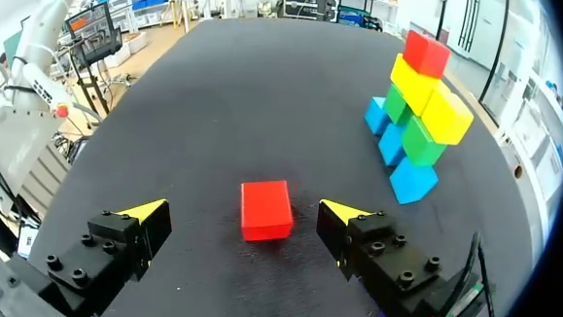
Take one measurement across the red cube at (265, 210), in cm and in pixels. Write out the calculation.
True span ≈ 2.9 cm
Edges: (240, 212), (291, 209)
Apparent span = √((291 - 240)² + (212 - 209)²) = 51 px
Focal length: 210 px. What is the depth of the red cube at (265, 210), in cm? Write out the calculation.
Depth = focal length · true span / apparent span = 210 · 2.9 / 51 = 11.9 cm
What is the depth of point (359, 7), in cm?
316.4
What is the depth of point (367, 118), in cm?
20.9
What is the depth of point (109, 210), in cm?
13.6
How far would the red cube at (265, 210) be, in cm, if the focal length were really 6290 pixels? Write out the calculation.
Depth = focal length · true span / apparent span = 6290 · 2.9 / 51 = 357.7 cm
